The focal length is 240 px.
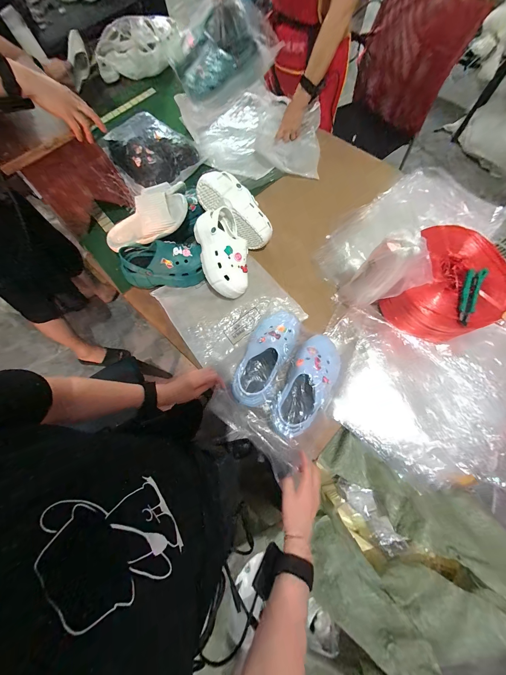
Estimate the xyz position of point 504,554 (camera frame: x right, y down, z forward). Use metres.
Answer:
(0.490, 0.423, 0.469)

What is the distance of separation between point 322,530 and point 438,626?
0.238 metres

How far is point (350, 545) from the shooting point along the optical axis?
54.3cm

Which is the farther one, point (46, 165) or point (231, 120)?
point (231, 120)

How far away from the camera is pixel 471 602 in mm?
478

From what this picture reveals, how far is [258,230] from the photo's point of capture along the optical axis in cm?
68.5

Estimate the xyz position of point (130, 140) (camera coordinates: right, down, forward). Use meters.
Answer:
(-0.389, -0.626, 0.764)

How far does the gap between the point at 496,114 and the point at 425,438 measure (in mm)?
2105

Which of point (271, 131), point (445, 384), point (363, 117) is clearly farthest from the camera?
point (363, 117)

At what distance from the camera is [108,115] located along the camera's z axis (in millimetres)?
957

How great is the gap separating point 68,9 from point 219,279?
57.51 inches

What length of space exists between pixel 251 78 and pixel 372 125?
0.697 meters

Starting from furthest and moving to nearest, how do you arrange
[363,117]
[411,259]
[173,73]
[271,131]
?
[363,117] → [173,73] → [271,131] → [411,259]

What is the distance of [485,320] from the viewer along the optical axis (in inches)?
20.83

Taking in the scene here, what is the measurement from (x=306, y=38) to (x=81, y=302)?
1175mm

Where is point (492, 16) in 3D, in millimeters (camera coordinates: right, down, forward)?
(1155, -1547, 1159)

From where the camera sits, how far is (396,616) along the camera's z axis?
466 millimetres

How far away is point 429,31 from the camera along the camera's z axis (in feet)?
3.238

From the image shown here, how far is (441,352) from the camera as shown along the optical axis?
0.598 metres

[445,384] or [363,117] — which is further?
[363,117]

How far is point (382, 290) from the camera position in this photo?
0.585 metres

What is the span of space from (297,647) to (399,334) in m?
0.595

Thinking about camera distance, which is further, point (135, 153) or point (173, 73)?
point (173, 73)
